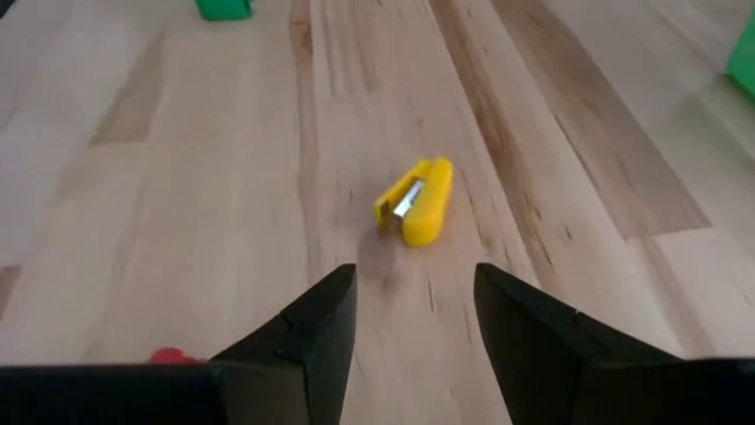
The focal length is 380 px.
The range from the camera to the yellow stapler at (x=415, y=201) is 16.3 centimeters.
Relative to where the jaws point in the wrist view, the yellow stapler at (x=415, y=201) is 0.3 centimeters up.
